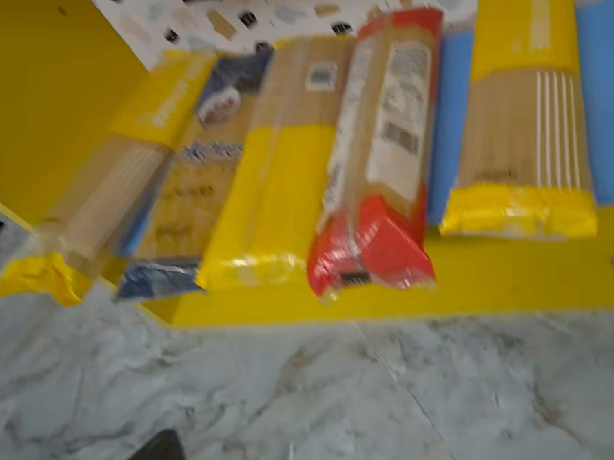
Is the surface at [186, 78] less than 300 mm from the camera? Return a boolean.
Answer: False
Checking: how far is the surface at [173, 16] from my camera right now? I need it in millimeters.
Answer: 641 mm
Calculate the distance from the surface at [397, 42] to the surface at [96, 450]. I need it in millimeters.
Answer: 460 mm
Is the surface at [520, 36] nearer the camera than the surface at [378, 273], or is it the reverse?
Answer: The surface at [378, 273]
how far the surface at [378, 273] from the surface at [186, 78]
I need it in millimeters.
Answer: 351 mm
